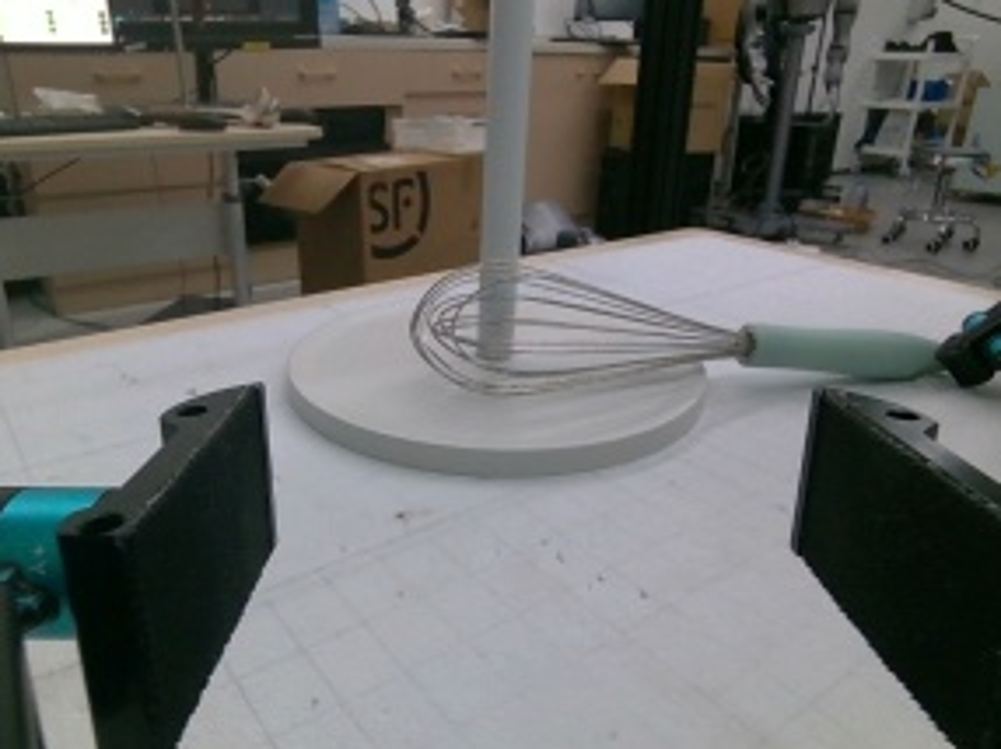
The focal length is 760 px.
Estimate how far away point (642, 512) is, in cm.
28.0
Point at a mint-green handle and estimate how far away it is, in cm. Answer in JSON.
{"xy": [880, 355], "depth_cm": 39.0}
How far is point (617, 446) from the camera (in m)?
0.311
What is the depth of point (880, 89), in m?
4.825
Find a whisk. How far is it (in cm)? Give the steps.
Pixel: (593, 337)
Edges: (411, 330), (880, 330)
Size in the image = 880 - 411 = 469 px
Actual size: about 24.7 cm
Depth = focal length * actual size / size in the image = 760 * 24.7 / 469 = 40.0 cm
